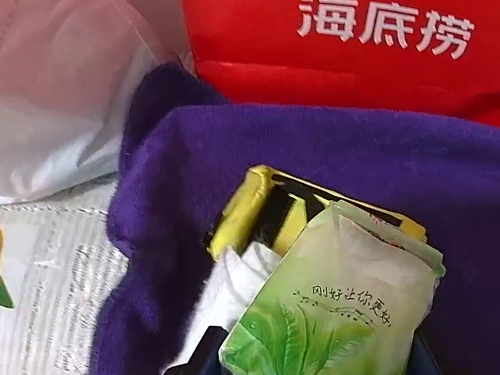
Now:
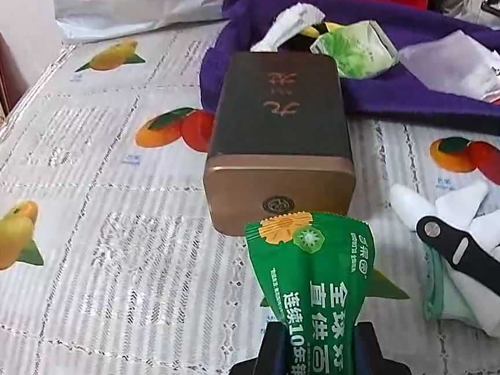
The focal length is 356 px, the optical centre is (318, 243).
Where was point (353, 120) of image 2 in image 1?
out of view
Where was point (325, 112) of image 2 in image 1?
out of view
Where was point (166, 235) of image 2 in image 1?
out of view
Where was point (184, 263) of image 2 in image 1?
out of view
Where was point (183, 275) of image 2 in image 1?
out of view
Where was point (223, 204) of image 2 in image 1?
out of view
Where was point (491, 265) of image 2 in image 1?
out of view
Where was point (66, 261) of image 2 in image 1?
out of view
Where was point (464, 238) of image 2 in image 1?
out of view
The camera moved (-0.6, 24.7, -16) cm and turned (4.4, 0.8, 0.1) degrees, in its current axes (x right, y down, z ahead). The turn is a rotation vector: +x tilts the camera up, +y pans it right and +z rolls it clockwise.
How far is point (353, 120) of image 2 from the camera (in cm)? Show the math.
Match in image 1: out of view, so can't triangulate
Depth by eye ~ 29.1 cm
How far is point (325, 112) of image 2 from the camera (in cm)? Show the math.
Match in image 1: out of view, so can't triangulate
Depth by eye ~ 19.9 cm
